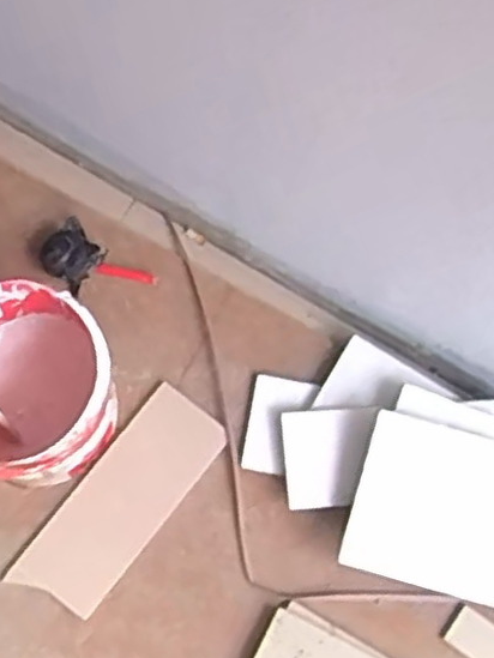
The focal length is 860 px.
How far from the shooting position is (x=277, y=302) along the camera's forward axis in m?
1.052

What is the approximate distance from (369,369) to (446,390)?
9.2cm

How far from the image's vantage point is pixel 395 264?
2.952ft

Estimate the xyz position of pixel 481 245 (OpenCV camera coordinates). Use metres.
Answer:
(0.212, -0.075, 0.809)

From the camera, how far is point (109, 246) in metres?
1.046

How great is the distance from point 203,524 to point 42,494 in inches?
7.28

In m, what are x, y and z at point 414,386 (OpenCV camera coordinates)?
(0.183, 0.064, 0.957)

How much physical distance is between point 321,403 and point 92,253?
317mm

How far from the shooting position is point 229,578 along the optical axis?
931 millimetres

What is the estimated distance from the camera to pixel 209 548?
0.939 meters

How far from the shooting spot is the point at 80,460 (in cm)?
91.3

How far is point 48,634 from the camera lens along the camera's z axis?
2.973 feet

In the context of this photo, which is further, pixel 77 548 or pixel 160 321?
pixel 160 321

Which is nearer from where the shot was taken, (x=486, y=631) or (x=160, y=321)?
(x=486, y=631)

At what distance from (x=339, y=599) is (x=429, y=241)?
1.290 ft

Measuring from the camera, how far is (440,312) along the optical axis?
0.927m

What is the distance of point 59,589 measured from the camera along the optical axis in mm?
897

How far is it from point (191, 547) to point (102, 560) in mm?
102

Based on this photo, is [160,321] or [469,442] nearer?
[469,442]

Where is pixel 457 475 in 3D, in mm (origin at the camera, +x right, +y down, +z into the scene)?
(226, 158, 930)

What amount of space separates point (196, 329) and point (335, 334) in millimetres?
165
